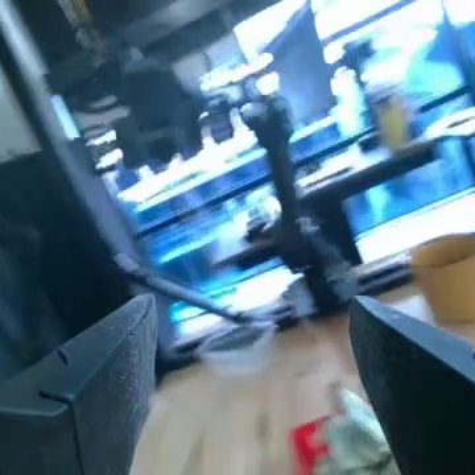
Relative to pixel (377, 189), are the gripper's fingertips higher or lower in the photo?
Lower

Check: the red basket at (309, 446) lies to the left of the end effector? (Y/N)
N

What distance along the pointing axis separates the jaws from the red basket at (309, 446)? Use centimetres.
Roughly 24.9 cm

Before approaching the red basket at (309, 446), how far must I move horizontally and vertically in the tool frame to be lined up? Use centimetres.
8.6 cm right, 30.7 cm down

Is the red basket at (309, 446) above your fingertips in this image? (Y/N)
N

